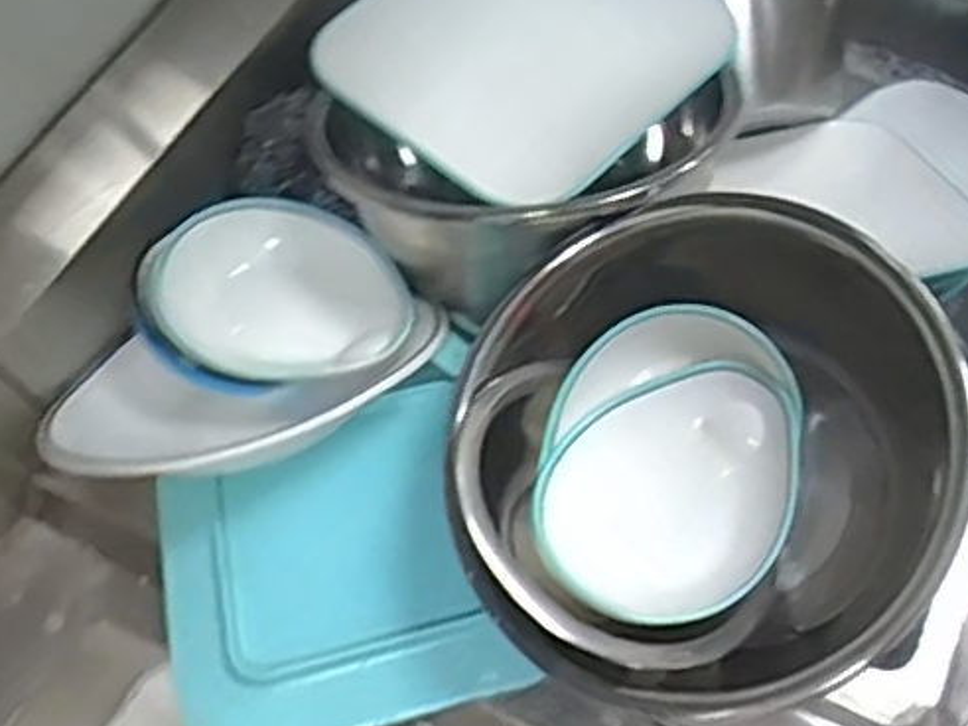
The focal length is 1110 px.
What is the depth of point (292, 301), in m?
0.61
